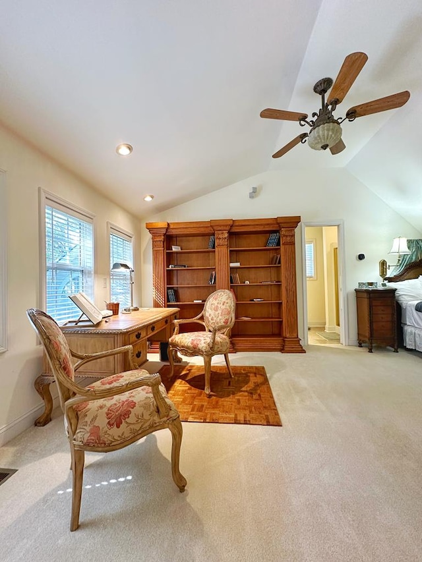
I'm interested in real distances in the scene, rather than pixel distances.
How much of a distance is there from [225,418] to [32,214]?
2.32 m

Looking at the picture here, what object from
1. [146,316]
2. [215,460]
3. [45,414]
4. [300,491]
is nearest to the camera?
[300,491]

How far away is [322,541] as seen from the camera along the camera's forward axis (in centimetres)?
102

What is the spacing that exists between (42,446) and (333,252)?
568cm

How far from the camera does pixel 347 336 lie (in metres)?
4.17

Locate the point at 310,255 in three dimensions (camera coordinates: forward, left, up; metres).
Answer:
(5.97, -2.48, 0.62)

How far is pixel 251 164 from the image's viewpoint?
380 centimetres

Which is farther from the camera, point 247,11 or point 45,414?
point 45,414

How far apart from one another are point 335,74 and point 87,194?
9.22ft

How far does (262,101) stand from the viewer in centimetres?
243

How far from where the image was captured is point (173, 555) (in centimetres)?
98

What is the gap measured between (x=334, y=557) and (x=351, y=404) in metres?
1.44

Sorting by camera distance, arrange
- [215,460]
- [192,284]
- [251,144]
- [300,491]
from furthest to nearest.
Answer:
[192,284], [251,144], [215,460], [300,491]

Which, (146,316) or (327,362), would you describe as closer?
(146,316)

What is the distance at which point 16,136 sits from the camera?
187 cm

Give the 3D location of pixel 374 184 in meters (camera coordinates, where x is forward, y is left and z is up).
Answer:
(3.98, -2.70, 1.60)

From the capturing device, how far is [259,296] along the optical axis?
4.30 metres

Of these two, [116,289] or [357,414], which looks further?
[116,289]

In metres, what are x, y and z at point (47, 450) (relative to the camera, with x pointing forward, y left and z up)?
(1.64, 1.12, -1.16)

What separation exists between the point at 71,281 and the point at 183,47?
7.34ft

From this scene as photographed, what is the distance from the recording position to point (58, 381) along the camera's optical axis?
3.69 feet

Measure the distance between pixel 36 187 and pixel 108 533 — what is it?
2392 mm

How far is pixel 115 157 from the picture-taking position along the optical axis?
2543mm
